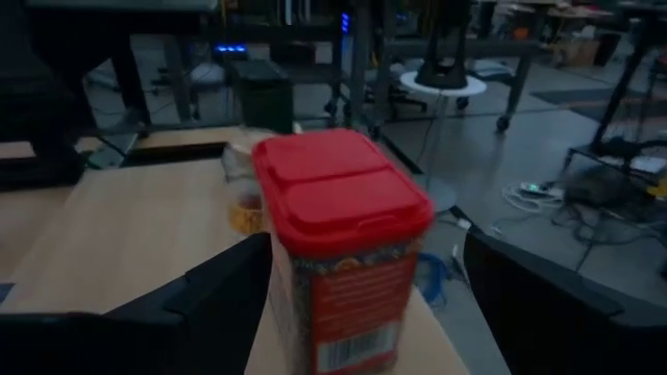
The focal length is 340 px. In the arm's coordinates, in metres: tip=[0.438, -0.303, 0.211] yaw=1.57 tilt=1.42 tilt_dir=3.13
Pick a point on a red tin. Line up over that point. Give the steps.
Red tin: pixel (339, 239)
Spot straight below the gripper: (369, 246)
Offset right in the picture ≈ -0.011 m
Offset up in the picture ≈ -0.016 m (measured parallel to the ground, though from here the point appears above the landing spot)
Picture right, in the arm's axes = (cos(yaw), sin(yaw)) = (cos(1.57), sin(1.57)) = (0.001, 1.000)
Picture up, in the arm's axes = (-sin(yaw), cos(yaw)) = (-1.000, 0.001)
Move = offset right * picture right + offset up * picture up = -0.011 * (0.001, 1.000) + (-0.016) * (-1.000, 0.001) = (0.016, -0.011) m
Goal = tip + move = (0.438, -0.303) + (0.016, -0.011) = (0.454, -0.314) m
Length of the move = sqrt(0.016^2 + (-0.011)^2) = 0.019 m
Lined up already (within 0.02 m)? 0.019 < 0.02, so yes
